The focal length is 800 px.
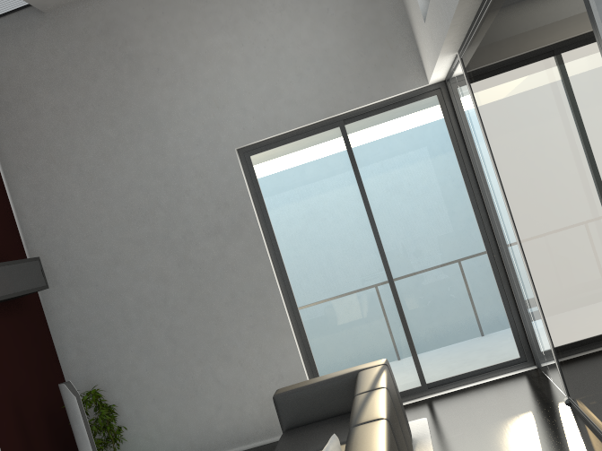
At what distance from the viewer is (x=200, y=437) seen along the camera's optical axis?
294 inches

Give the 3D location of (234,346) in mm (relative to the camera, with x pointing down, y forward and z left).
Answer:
(1129, 7401, 620)

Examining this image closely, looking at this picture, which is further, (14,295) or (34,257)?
(34,257)

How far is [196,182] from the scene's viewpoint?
7399 mm

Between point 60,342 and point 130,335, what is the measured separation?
698mm

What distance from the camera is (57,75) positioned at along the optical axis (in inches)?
296

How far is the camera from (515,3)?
3.69 m

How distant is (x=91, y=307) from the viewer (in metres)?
7.54

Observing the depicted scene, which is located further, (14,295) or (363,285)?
(363,285)

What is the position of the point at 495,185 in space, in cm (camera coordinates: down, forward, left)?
(-31, 621, -151)

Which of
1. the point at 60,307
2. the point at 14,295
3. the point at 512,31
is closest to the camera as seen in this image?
the point at 512,31

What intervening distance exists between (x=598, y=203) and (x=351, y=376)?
3.02 meters

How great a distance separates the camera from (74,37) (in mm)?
7482

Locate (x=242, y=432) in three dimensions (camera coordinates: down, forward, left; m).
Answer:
(1.94, 7.42, 0.55)

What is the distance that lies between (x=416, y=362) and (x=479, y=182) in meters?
1.74

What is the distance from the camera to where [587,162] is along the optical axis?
3.34m

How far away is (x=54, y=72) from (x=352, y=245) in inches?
129

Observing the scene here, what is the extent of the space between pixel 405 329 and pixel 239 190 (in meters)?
2.00

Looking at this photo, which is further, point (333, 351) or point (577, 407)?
point (333, 351)

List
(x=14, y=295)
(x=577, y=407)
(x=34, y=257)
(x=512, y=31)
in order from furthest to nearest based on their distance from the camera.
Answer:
(x=34, y=257) → (x=14, y=295) → (x=577, y=407) → (x=512, y=31)

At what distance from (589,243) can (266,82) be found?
418cm

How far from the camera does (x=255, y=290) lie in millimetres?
7365

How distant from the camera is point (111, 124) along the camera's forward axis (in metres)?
7.47
